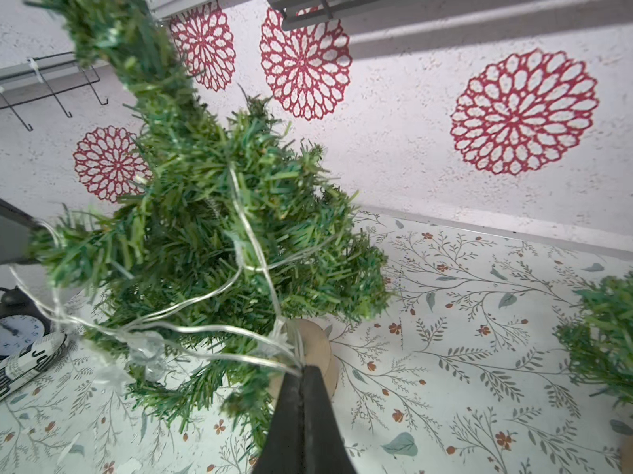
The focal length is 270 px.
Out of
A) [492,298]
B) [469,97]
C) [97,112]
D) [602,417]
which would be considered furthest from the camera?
[97,112]

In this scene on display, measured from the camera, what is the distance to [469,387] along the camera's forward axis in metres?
0.31

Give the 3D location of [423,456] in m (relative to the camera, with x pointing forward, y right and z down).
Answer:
(0.271, 0.105, 0.203)

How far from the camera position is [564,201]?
0.44 metres

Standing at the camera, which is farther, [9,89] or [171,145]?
[9,89]

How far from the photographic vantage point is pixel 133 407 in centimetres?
34.7

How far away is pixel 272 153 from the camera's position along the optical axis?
12.8cm

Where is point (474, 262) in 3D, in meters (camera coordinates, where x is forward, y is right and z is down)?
(0.438, 0.252, 0.037)

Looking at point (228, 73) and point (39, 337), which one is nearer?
point (39, 337)

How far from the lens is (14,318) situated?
1.368ft

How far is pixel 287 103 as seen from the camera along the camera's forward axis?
0.59 meters

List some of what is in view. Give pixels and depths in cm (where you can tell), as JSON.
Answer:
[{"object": "thin clear string light", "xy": [189, 301]}, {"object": "alarm clock", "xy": [9, 324], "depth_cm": 41.5}]

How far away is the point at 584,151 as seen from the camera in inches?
15.58

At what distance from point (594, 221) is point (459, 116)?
0.26 metres

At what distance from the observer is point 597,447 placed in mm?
259

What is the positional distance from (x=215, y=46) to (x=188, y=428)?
68.7cm

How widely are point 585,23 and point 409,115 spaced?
0.22 metres

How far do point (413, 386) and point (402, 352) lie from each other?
0.04 m
